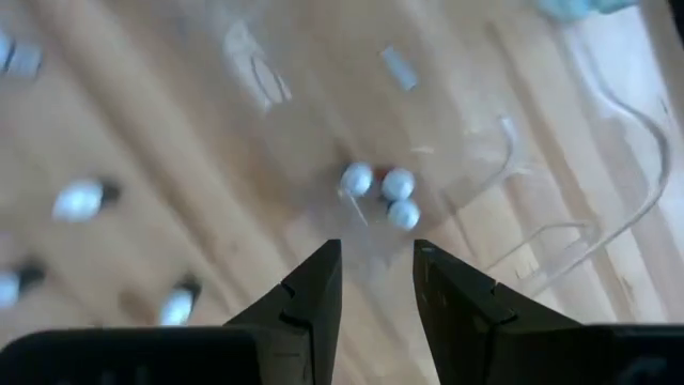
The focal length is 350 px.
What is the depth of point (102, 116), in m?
0.228
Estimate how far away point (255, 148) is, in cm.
24.7
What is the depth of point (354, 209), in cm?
26.5
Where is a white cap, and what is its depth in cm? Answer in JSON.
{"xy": [404, 212], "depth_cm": 22.6}
